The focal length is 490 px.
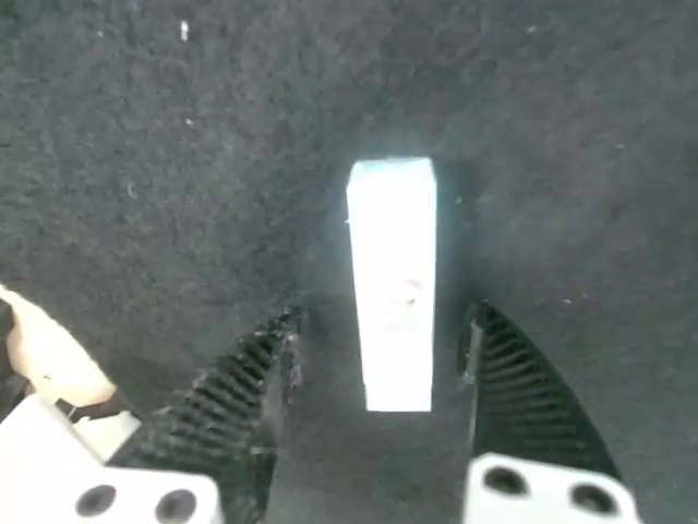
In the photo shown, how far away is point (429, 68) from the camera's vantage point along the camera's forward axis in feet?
0.322

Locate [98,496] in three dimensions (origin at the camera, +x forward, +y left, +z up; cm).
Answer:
(7.4, 3.9, -3.5)

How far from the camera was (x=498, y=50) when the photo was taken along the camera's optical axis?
0.096 m

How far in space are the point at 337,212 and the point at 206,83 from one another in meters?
0.040

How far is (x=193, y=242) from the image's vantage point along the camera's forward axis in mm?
122

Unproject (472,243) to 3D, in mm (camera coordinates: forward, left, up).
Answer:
(114, -27, 4)

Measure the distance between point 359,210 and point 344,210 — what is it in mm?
17

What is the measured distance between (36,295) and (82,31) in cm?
7.3

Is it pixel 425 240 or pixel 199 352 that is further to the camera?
pixel 199 352

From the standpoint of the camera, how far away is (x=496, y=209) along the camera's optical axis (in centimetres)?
11.0

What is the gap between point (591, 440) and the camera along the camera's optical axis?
0.276ft

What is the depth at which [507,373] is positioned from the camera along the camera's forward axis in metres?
0.100

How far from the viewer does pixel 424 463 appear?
6.21 inches

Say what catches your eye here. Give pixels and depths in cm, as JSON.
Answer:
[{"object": "white rectangular block", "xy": [392, 273], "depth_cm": 10.9}]

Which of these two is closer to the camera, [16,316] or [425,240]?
[425,240]

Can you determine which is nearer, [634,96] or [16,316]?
[634,96]

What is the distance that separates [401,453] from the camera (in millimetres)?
157
